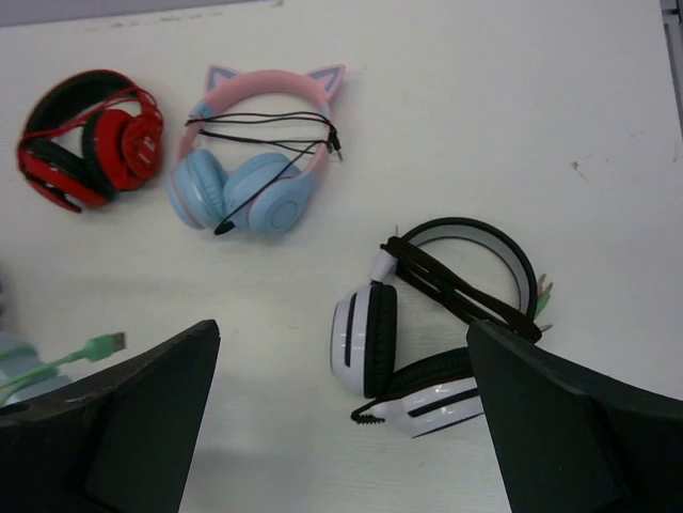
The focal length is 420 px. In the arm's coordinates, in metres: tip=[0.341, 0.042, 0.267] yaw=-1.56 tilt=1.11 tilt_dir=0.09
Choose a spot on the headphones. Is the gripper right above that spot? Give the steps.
Headphones: pixel (120, 141)
Going straight down, the gripper lands at: (382, 350)
Error right in the picture ≈ -0.272 m
Error up in the picture ≈ 0.220 m
Picture right, in the arm's axes = (cos(yaw), sin(yaw)) = (cos(-1.56), sin(-1.56)) = (0.011, -1.000)
Picture up, in the arm's axes = (-sin(yaw), cos(yaw)) = (1.000, 0.011)
Move = error right × picture right + error up × picture up = -0.272 × (0.011, -1.000) + 0.220 × (1.000, 0.011) = (0.217, 0.274) m
Goal = tip + move = (0.341, 0.042) + (0.217, 0.274) = (0.558, 0.316) m
Distance to move = √(0.217² + 0.274²) = 0.350 m
Lined up (within 0.02 m)? 0.350 ≥ 0.02, so no
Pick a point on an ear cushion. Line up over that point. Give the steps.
Ear cushion: pixel (380, 336)
Going straight down, the gripper lands at: (382, 350)
Error right in the picture ≈ -0.001 m
Error up in the picture ≈ 0.011 m
Picture right, in the arm's axes = (cos(yaw), sin(yaw)) = (cos(-1.56), sin(-1.56)) = (0.011, -1.000)
Picture up, in the arm's axes = (-sin(yaw), cos(yaw)) = (1.000, 0.011)
Move = error right × picture right + error up × picture up = -0.001 × (0.011, -1.000) + 0.011 × (1.000, 0.011) = (0.011, 0.001) m
Goal = tip + move = (0.341, 0.042) + (0.011, 0.001) = (0.352, 0.043) m
Distance to move = √(0.011² + 0.001²) = 0.011 m
Lined up to begin with (within 0.02 m)? 0.011 < 0.02, so yes
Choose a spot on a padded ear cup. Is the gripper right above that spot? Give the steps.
Padded ear cup: pixel (449, 366)
Going straight down, the gripper lands at: (382, 350)
Error right in the picture ≈ 0.051 m
Error up in the picture ≈ -0.013 m
Picture right, in the arm's axes = (cos(yaw), sin(yaw)) = (cos(-1.56), sin(-1.56)) = (0.011, -1.000)
Picture up, in the arm's axes = (-sin(yaw), cos(yaw)) = (1.000, 0.011)
Move = error right × picture right + error up × picture up = 0.051 × (0.011, -1.000) + (-0.013) × (1.000, 0.011) = (-0.012, -0.051) m
Goal = tip + move = (0.341, 0.042) + (-0.012, -0.051) = (0.329, -0.009) m
Distance to move = √((-0.012)² + (-0.051)²) = 0.052 m
Lined up (within 0.02 m)? 0.052 ≥ 0.02, so no
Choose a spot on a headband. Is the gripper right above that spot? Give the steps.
Headband: pixel (228, 86)
Going straight down, the gripper lands at: (382, 350)
Error right in the picture ≈ -0.175 m
Error up in the picture ≈ 0.307 m
Picture right, in the arm's axes = (cos(yaw), sin(yaw)) = (cos(-1.56), sin(-1.56)) = (0.011, -1.000)
Picture up, in the arm's axes = (-sin(yaw), cos(yaw)) = (1.000, 0.011)
Move = error right × picture right + error up × picture up = -0.175 × (0.011, -1.000) + 0.307 × (1.000, 0.011) = (0.305, 0.178) m
Goal = tip + move = (0.341, 0.042) + (0.305, 0.178) = (0.646, 0.220) m
Distance to move = √(0.305² + 0.178²) = 0.353 m
Lined up (within 0.02 m)? 0.353 ≥ 0.02, so no
